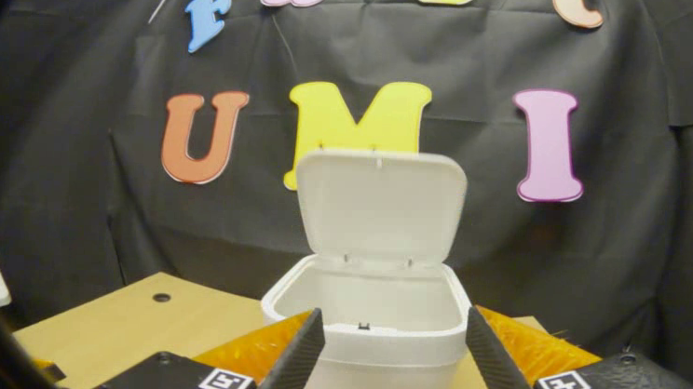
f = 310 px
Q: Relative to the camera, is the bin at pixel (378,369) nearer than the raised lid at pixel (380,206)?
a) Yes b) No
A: a)
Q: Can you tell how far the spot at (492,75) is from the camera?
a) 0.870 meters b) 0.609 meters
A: b)
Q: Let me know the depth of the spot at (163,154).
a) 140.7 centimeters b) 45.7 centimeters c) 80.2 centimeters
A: c)
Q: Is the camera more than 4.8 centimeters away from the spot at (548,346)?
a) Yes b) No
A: a)
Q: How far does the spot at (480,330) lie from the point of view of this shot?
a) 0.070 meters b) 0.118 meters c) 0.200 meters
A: b)
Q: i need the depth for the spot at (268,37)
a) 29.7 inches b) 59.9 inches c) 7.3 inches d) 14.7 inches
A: a)
